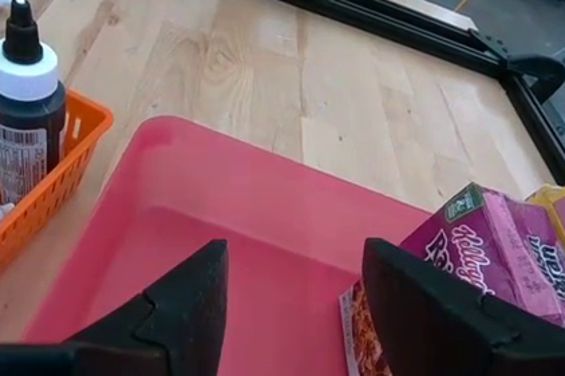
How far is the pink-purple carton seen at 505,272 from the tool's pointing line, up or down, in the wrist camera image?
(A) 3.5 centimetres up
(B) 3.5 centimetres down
(B) 3.5 centimetres down
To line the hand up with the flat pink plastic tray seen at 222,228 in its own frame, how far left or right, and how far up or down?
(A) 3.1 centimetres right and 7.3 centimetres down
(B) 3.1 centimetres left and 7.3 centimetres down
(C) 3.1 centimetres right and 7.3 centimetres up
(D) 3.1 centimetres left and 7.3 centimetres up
(B) 3.1 centimetres left and 7.3 centimetres down
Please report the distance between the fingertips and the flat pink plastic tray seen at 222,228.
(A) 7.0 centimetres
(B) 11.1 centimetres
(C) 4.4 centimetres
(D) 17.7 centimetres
(D) 17.7 centimetres
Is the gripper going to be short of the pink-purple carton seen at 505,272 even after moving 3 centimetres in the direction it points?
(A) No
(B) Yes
(B) Yes
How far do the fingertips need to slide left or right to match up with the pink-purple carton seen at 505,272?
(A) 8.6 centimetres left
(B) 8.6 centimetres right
(B) 8.6 centimetres right
